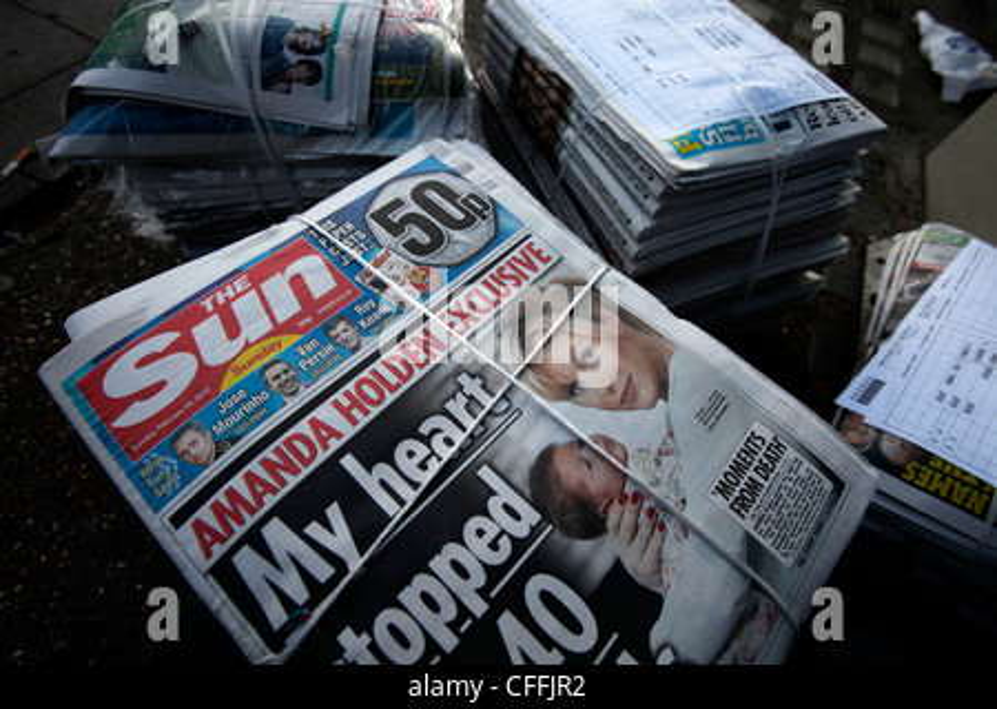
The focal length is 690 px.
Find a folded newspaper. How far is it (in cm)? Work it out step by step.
Pixel: (459, 442)
Endpoints: (67, 348), (851, 535)
Span in the image = √((851 - 67)² + (535 - 348)²) = 806 px
Real span ≈ 42.0 cm
Depth = focal length × real span / span in the image = 690 × 42.0 / 806 = 36.0 cm
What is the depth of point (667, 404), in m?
0.374
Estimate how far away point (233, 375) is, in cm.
36.3
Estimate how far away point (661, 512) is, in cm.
34.8
